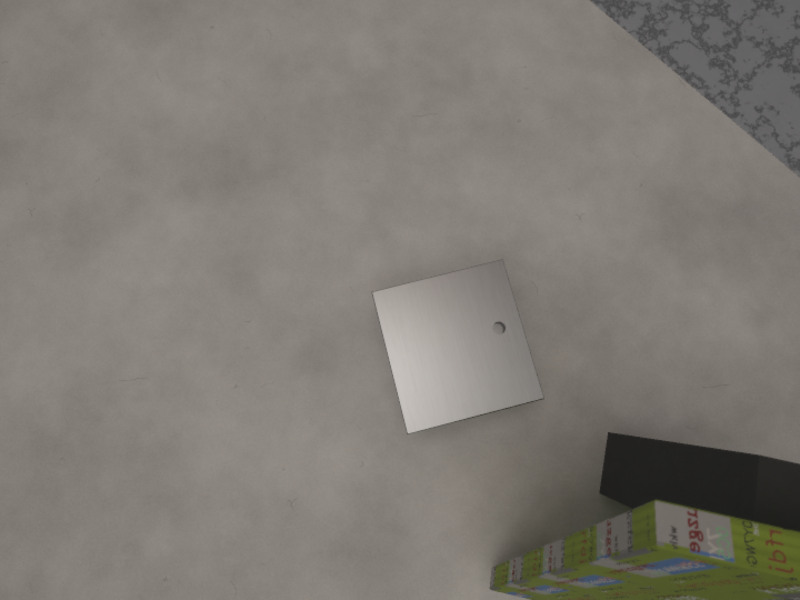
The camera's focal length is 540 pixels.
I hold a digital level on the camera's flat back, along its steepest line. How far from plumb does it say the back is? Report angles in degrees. 79
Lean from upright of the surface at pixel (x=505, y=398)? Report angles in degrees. 90
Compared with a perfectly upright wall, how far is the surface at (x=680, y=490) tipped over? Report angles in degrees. 0
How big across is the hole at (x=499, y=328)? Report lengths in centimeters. 0.6
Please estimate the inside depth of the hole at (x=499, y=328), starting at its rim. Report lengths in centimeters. 0.7
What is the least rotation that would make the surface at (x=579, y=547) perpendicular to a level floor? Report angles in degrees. 0
